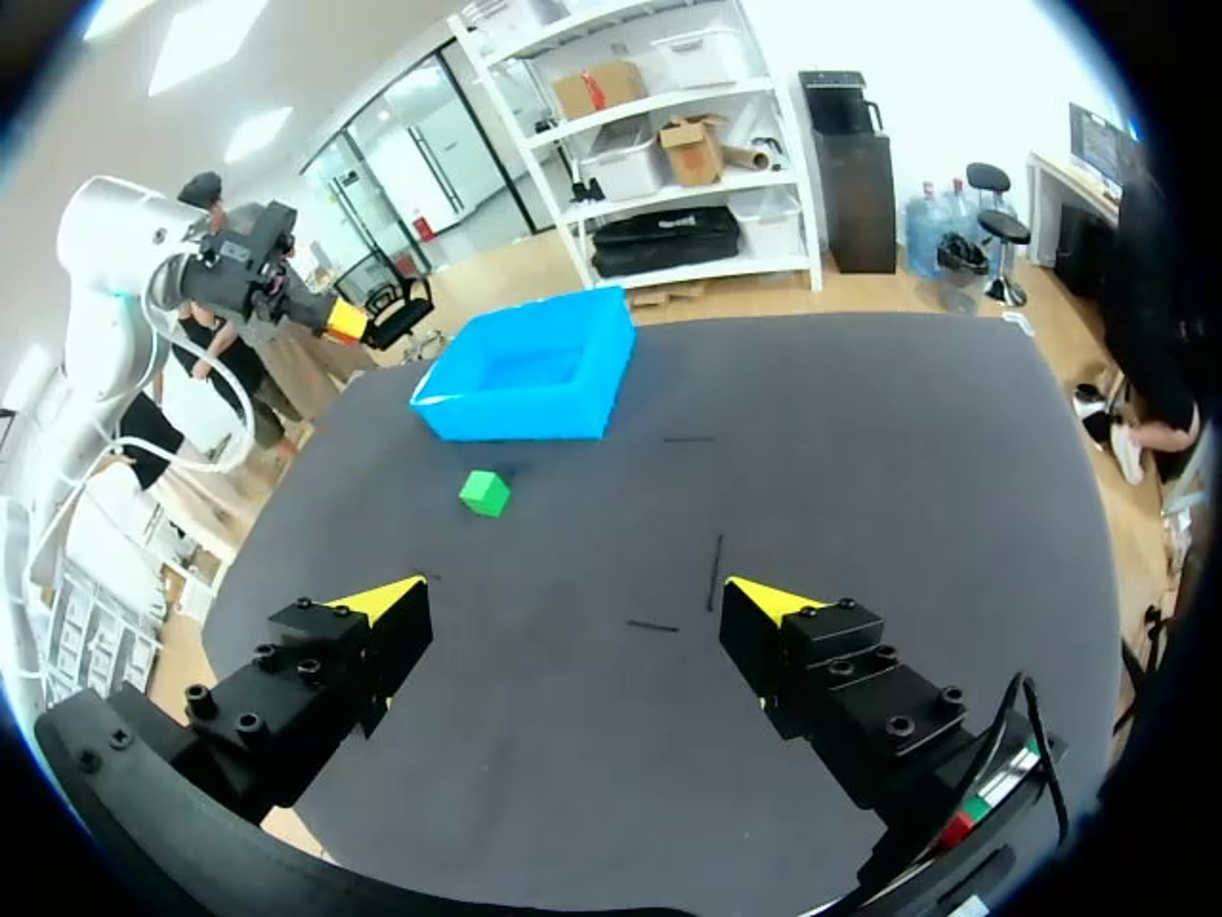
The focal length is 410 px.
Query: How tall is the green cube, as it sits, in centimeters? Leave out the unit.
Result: 2.7
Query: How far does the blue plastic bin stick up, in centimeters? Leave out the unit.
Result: 7.4
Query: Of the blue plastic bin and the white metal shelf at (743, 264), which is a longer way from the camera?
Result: white metal shelf
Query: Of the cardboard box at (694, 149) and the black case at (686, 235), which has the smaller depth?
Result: cardboard box
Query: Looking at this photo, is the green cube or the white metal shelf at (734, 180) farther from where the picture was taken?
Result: white metal shelf
